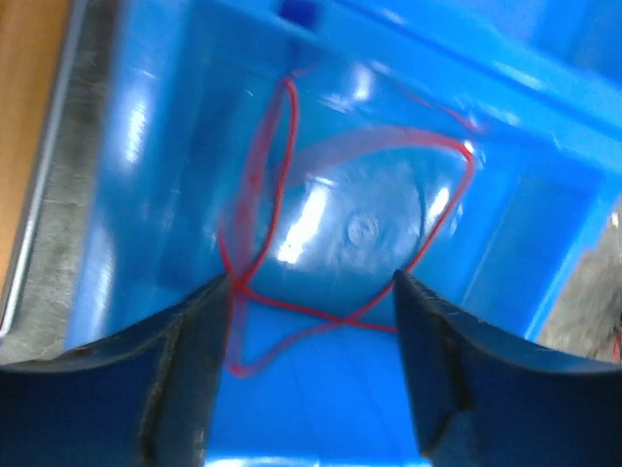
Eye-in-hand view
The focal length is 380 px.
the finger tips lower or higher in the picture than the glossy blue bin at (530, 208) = lower
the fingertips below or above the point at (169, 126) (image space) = below
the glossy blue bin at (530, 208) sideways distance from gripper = 13.6 centimeters to the right
